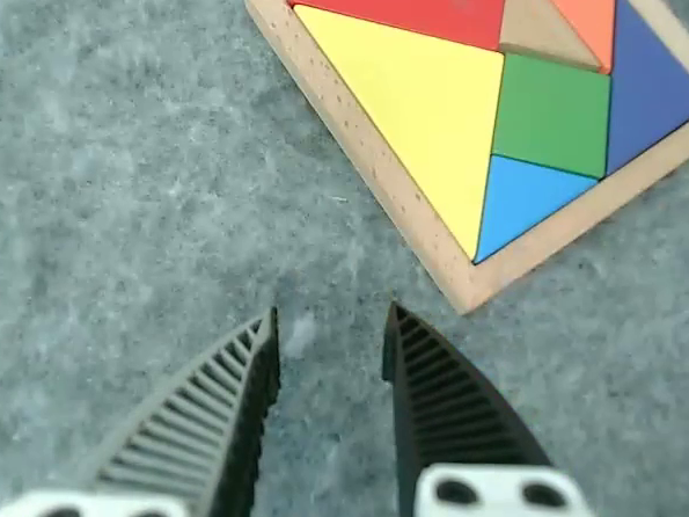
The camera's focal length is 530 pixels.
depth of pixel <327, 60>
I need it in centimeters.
16.1 centimeters

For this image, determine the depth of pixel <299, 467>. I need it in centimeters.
14.6 centimeters

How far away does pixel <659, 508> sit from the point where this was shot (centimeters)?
15.7 centimeters

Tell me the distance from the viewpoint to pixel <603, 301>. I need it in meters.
0.162 meters

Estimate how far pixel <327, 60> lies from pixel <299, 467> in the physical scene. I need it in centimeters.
11.9 centimeters

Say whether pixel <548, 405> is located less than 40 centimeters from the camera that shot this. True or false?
true

